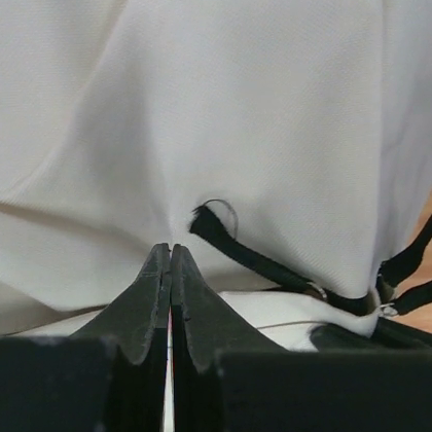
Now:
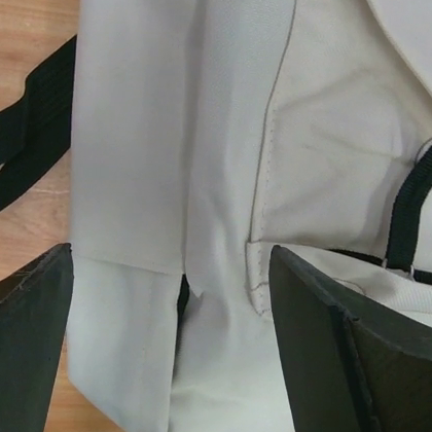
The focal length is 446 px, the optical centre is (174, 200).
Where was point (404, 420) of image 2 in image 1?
on the gripper
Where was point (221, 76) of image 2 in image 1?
out of view
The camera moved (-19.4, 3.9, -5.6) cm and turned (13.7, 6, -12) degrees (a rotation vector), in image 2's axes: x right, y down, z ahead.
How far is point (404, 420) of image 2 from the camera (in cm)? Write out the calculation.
In image 1: it moves with the camera, so can't triangulate
Estimated depth ≈ 6.3 cm
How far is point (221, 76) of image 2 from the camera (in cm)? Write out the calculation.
In image 1: out of view, so can't triangulate
Estimated depth ≈ 19.3 cm
